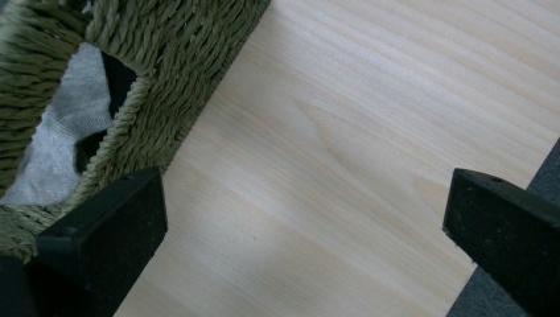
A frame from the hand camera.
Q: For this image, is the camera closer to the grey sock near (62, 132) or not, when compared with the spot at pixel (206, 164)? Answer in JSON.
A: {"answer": true}
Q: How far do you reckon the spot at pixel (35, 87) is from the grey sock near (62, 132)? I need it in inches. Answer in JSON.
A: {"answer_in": 3.3}
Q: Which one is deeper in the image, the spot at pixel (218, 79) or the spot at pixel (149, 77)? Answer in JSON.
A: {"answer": "spot at pixel (218, 79)"}
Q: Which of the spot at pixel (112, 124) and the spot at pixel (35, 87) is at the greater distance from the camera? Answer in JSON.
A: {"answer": "spot at pixel (112, 124)"}
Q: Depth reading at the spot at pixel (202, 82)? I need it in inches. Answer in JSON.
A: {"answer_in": 6.5}
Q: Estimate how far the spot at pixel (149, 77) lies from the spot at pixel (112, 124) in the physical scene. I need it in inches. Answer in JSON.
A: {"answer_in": 1.0}
